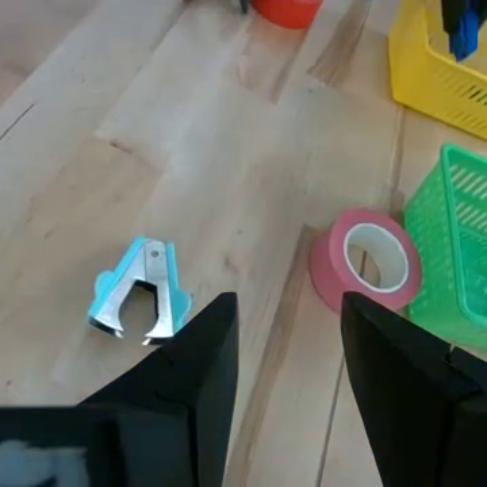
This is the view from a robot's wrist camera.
Compared with the spot now at the image centre, does the pink tape roll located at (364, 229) slip out of the picture earlier or later when the camera turns right?
Options: later | earlier
=> later
If this image were displayed normally, would the pink tape roll show up on the right or left half?
Options: left | right
=> right
